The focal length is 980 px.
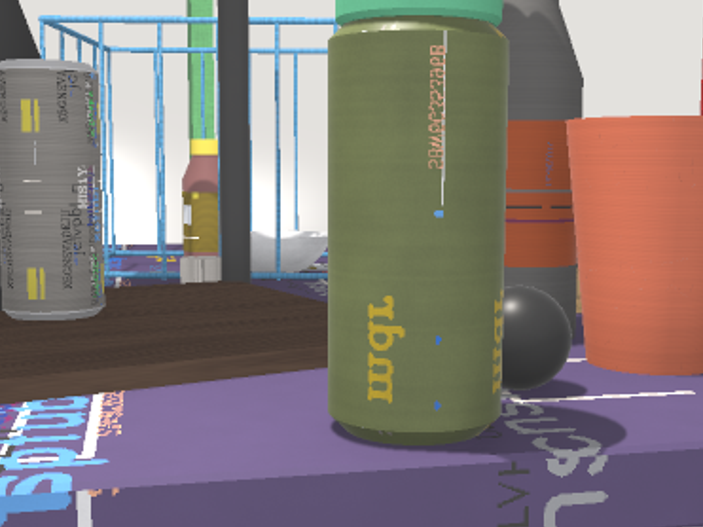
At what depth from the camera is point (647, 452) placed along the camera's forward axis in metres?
0.318

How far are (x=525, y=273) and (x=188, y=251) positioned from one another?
1.463 feet

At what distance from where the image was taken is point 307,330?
1.592 feet

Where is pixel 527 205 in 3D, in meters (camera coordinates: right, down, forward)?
(0.090, -0.030, 0.499)

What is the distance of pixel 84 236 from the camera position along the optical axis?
517 mm

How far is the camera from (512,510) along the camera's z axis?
1.017ft

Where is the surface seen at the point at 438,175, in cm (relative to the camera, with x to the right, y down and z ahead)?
(2.7, -2.7, 30.5)

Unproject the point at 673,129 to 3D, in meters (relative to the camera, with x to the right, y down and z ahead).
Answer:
(0.135, -0.056, 0.406)

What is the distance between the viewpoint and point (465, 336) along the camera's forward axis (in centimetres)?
31.3

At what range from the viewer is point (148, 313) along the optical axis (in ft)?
1.773

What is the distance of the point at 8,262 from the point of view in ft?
1.684

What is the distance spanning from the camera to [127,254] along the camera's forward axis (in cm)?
99.0

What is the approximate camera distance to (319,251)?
2.764ft
